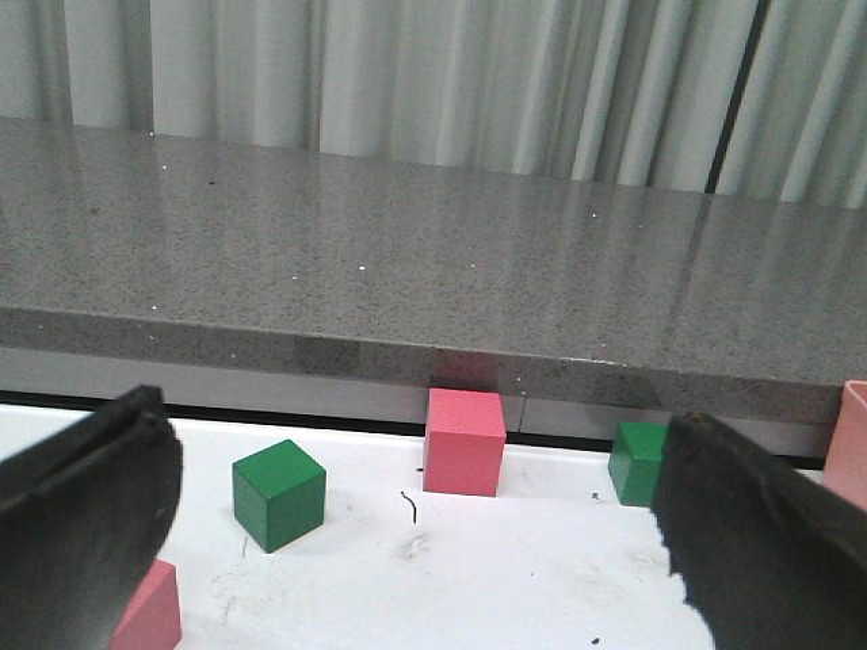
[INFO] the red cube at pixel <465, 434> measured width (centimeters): 6.0
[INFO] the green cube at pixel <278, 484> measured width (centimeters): 7.6
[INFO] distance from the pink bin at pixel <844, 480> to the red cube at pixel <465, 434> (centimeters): 31.8
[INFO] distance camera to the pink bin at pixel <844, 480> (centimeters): 54.9
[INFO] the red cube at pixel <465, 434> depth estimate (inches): 20.0
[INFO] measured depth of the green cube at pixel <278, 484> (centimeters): 45.7
